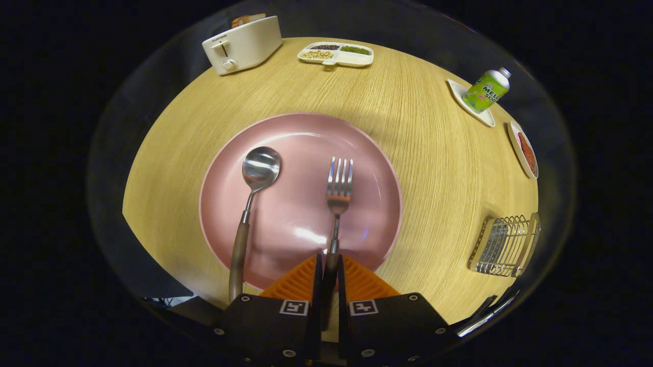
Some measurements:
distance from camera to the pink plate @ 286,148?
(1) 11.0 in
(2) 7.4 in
(2) 7.4 in
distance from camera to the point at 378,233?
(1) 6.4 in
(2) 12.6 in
(1) 6.4 in
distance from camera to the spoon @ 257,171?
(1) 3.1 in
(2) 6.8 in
(2) 6.8 in
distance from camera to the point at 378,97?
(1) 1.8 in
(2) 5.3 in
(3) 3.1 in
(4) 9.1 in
(4) 9.1 in
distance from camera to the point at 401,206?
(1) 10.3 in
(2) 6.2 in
(2) 6.2 in
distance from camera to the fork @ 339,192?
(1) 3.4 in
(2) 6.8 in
(2) 6.8 in
